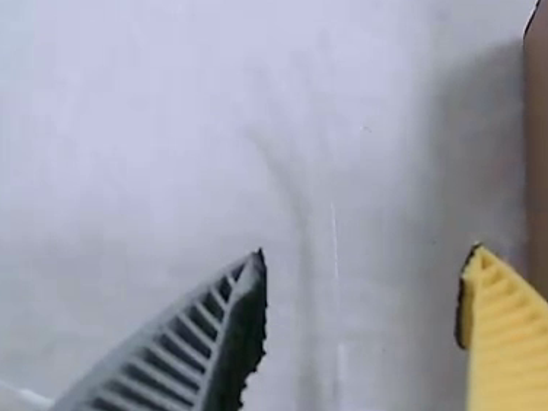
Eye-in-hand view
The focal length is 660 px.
Checking: how far is the point at (232, 10) from my camera right now in millimetres? -> ~248mm.
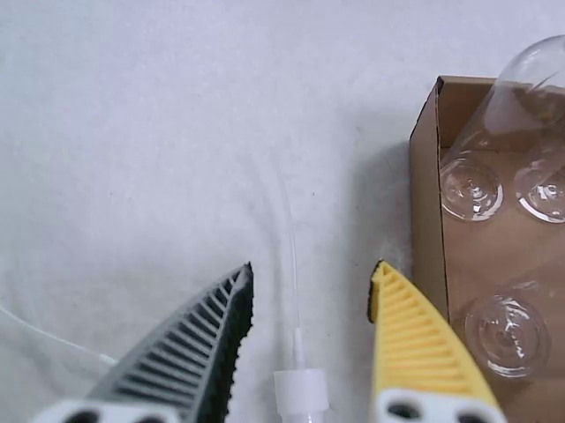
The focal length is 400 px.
Checking: how far is the point at (484, 191) from my camera right now in millimetres? -> ~223mm.
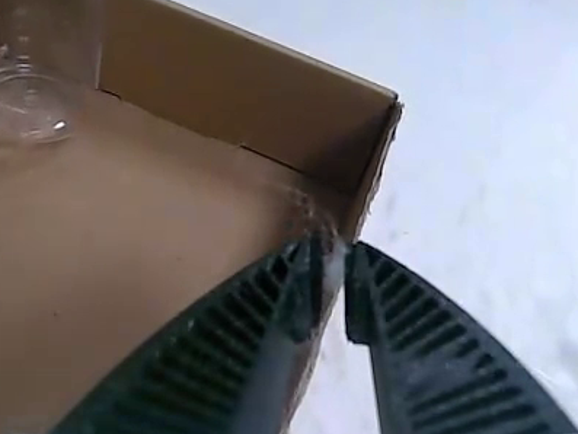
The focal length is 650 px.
Checking: how far is the point at (45, 245) from my camera right now in millimetres? -> ~234mm.
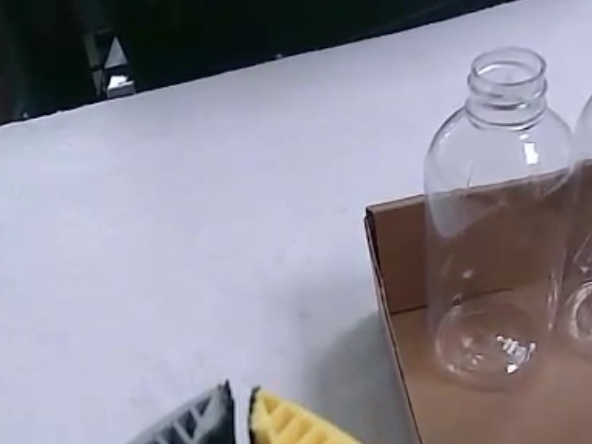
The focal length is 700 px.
Checking: how far is the point at (338, 47) from my camera right now in millimetres? -> ~449mm.
